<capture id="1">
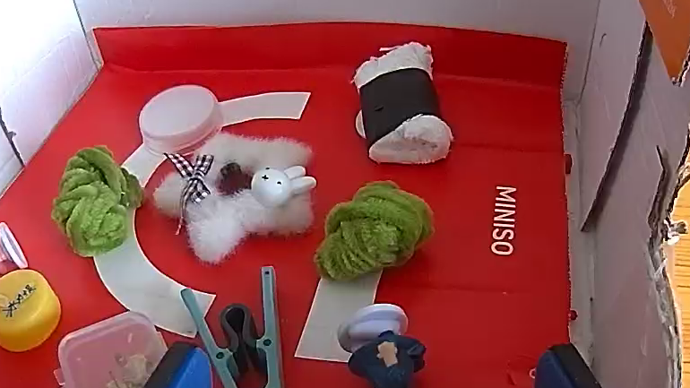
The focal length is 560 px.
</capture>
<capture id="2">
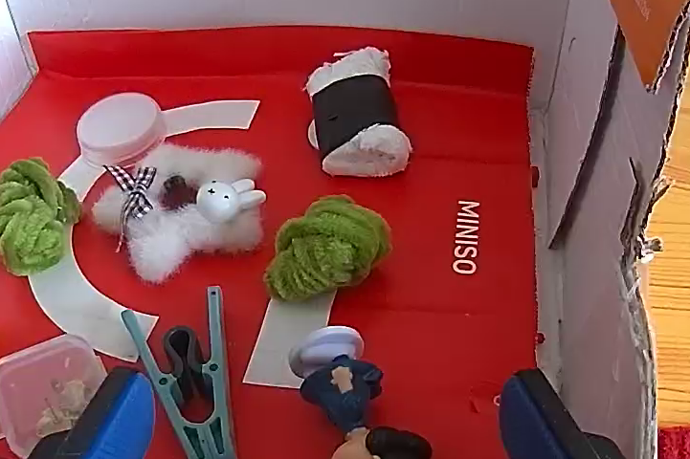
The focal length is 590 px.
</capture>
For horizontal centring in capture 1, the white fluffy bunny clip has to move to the right.
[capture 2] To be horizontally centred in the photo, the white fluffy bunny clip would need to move right.
